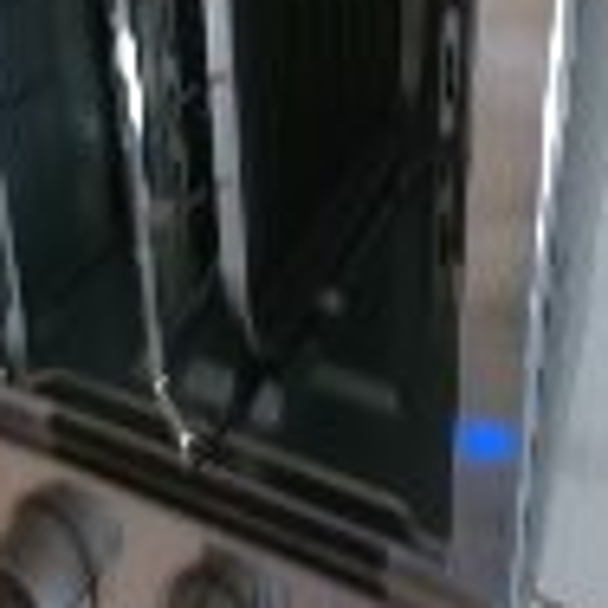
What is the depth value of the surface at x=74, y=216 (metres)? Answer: about 0.327 m
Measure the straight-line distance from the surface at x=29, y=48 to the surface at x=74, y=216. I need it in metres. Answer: about 0.055 m
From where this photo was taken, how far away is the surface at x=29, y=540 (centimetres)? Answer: about 27.4 cm
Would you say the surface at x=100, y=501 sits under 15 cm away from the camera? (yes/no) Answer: no
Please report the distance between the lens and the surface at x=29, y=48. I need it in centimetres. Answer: about 29.5 cm
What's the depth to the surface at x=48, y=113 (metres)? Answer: about 0.307 m
